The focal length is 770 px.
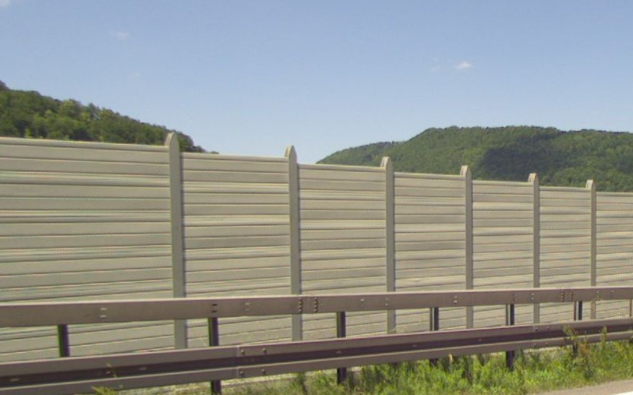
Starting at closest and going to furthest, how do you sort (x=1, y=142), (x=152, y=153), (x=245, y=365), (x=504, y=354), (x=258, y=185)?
(x=245, y=365) < (x=504, y=354) < (x=1, y=142) < (x=152, y=153) < (x=258, y=185)

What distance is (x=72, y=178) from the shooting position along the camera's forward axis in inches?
453

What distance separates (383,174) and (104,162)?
4870 mm

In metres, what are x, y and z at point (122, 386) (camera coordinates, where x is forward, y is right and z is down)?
(6.84, -1.62, 1.56)

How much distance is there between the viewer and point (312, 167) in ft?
44.2

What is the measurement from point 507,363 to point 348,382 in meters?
2.37

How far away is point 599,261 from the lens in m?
17.5

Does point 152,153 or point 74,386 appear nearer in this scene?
point 74,386

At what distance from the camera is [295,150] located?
43.6 feet

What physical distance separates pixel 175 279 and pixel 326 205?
2895mm

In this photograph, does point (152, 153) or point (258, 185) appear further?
point (258, 185)

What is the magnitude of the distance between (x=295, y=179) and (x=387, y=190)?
1915 mm

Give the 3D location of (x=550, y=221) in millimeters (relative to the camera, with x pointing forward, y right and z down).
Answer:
(16588, 5176, 491)

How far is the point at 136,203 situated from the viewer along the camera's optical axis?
39.1ft

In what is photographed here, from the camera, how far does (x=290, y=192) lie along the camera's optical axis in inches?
521

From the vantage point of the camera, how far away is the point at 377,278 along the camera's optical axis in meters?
14.1

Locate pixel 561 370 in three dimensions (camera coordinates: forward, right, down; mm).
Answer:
(9193, 3042, 2067)

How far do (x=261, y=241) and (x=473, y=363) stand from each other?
5.00m

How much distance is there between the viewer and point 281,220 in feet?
43.1

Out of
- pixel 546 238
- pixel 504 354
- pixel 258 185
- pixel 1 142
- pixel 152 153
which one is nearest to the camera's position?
pixel 504 354

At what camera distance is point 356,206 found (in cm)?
1393

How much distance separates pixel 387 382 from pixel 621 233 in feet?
39.1
